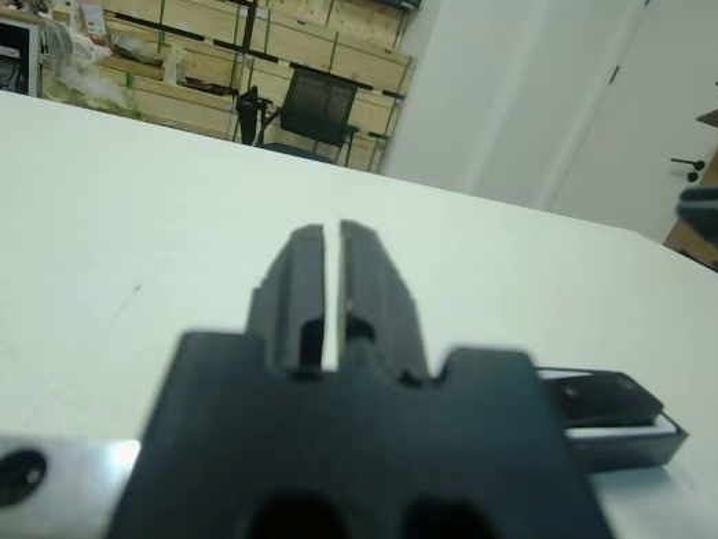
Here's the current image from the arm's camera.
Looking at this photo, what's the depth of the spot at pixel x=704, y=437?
Seen from the camera, the spot at pixel x=704, y=437 lies at a depth of 0.25 metres.
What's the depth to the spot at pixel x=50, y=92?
The camera sees the spot at pixel x=50, y=92 at a depth of 2.15 metres.
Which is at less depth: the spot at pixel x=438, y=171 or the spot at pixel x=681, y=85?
Comparing the spot at pixel x=438, y=171 with the spot at pixel x=681, y=85, the nearer to the camera is the spot at pixel x=681, y=85.
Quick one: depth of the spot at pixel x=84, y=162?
The spot at pixel x=84, y=162 is at a depth of 0.36 metres.
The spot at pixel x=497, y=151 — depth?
The scene depth at the spot at pixel x=497, y=151 is 2.82 metres.
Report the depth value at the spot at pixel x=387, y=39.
The camera is separated from the spot at pixel x=387, y=39 by 2.73 metres.
